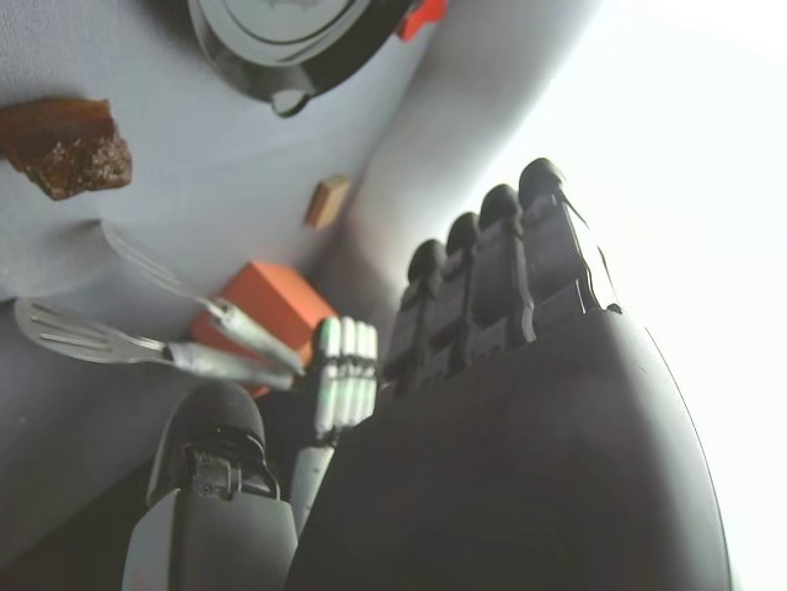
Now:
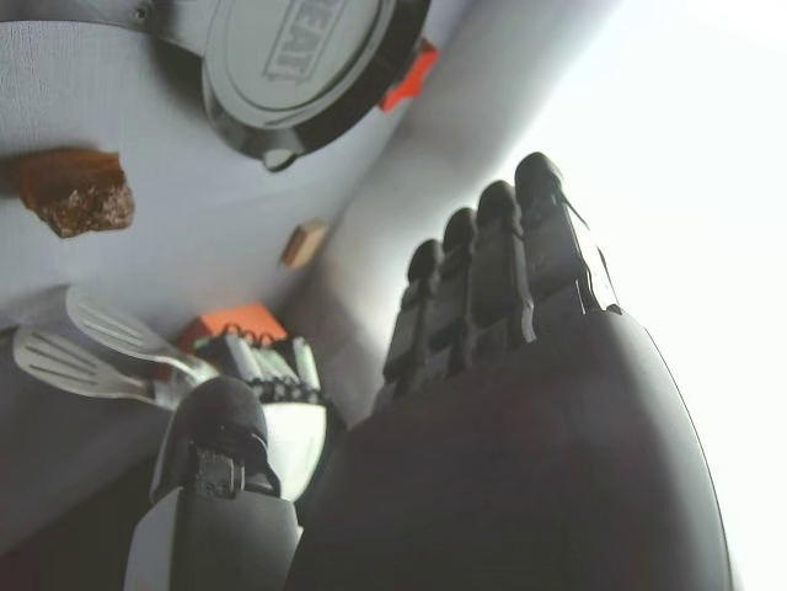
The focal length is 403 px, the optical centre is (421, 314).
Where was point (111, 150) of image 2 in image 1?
[99, 98]
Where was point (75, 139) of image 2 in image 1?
[58, 87]
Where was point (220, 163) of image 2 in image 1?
[226, 111]
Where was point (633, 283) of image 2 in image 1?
[695, 225]
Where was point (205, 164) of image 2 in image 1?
[210, 113]
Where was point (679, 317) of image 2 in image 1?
[748, 261]
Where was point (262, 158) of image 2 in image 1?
[271, 101]
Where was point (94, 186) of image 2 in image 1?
[80, 137]
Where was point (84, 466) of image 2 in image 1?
[134, 433]
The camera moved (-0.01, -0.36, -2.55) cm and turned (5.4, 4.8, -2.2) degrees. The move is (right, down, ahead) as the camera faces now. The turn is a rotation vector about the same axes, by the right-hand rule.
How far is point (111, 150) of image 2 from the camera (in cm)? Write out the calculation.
Same point in image 1: (99, 98)
Lens distortion: small
Corrected for the turn = (99, 98) rotated by (-5.4, -4.8, 2.2) degrees = (66, 118)
Parallax in x = 66 - 111 = -45 px
Pixels from centre = 66 - 421 = -355 px
Depth = (focal length * move right - pixels from centre * move ahead) / parallax = (403 * (-0.01) - (-355) * (-2.55)) / (-45) = (-4.03 - 905.25) / (-45) = -909.28 / (-45) = 20.2 cm
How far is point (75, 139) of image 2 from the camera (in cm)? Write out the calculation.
Same point in image 1: (58, 87)
Lens distortion: too large to triangulate
Estimated depth ≈ 18.3 cm
